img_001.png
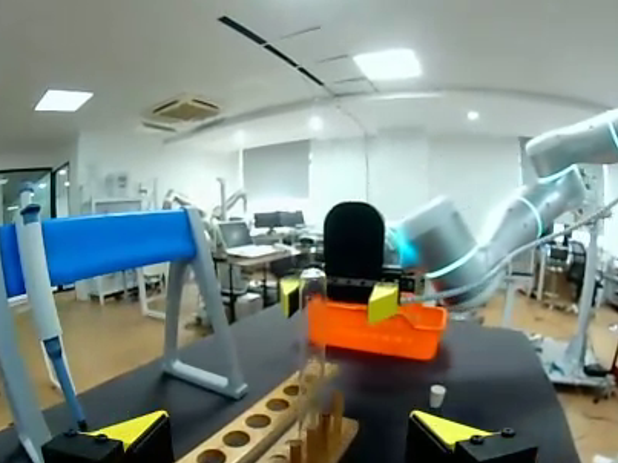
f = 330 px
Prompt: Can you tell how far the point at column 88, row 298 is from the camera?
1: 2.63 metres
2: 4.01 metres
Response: 2

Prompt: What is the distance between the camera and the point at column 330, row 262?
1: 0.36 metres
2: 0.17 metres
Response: 1

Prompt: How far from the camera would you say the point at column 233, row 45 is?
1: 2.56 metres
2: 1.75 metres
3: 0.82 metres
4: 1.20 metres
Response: 1

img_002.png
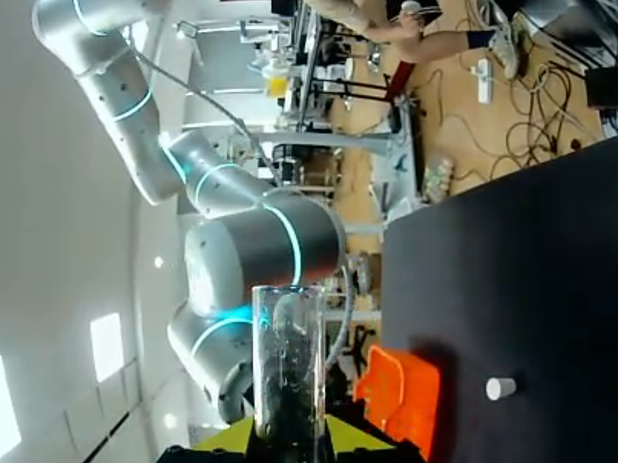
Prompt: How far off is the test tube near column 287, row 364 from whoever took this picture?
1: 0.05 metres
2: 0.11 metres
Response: 2

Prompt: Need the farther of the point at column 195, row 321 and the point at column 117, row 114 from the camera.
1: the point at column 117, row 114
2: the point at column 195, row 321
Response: 1

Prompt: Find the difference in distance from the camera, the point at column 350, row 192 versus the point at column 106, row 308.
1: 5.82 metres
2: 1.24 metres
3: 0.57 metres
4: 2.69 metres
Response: 2

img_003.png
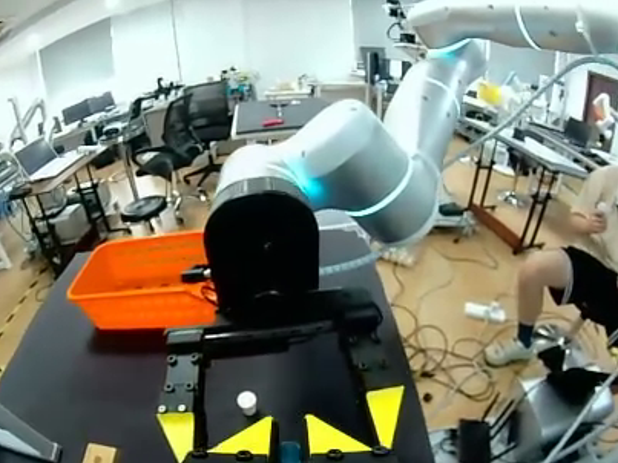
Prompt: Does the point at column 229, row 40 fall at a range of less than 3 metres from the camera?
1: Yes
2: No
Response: 2

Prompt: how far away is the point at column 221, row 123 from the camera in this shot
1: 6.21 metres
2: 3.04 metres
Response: 2

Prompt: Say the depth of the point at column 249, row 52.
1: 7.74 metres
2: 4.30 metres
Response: 2

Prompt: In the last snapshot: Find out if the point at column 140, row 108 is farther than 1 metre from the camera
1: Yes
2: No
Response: 1

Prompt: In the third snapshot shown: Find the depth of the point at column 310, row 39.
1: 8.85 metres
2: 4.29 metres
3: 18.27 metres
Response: 2

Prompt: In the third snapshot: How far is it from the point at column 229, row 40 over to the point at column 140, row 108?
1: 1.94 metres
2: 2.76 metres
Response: 2

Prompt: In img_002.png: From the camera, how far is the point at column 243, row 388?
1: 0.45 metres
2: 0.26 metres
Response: 2

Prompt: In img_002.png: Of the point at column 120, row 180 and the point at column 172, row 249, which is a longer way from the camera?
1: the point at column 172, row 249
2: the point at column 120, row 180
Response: 1

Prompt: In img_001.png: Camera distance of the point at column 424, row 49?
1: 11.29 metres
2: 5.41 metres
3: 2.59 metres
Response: 3

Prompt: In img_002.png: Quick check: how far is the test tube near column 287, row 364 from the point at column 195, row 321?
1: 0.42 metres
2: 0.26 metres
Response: 2

